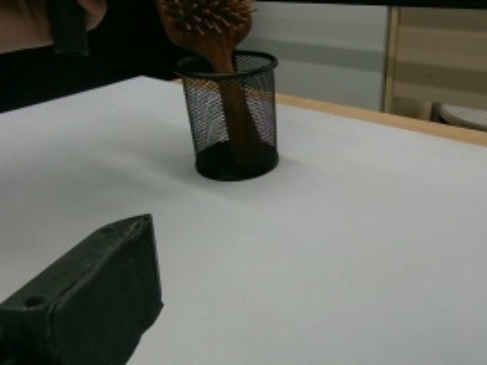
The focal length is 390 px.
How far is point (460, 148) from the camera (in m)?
0.41
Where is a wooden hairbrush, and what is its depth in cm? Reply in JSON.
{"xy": [205, 15], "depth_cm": 32.6}
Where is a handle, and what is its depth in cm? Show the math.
Pixel: (65, 9)
Opposite edges: (51, 24), (85, 20)
Apparent size = √((85 − 51)² + (24 − 20)²) = 34 px
Real size ≈ 2.5 cm
Depth = focal length × real size / apparent size = 390 × 2.5 / 34 = 28.7 cm
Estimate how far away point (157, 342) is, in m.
0.21
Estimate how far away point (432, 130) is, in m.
0.50
